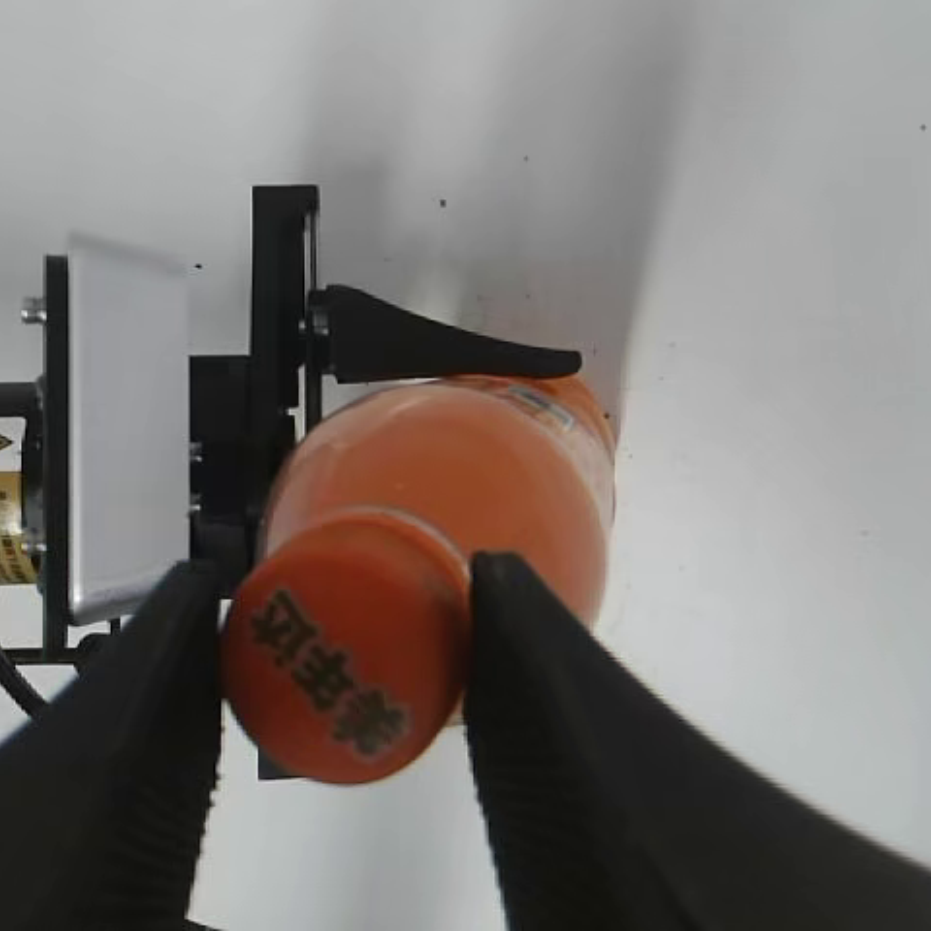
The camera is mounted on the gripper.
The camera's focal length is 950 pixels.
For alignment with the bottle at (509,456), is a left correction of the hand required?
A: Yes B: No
B
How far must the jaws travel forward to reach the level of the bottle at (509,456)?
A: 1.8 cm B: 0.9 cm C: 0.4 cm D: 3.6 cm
D
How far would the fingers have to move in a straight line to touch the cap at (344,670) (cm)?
1.3 cm
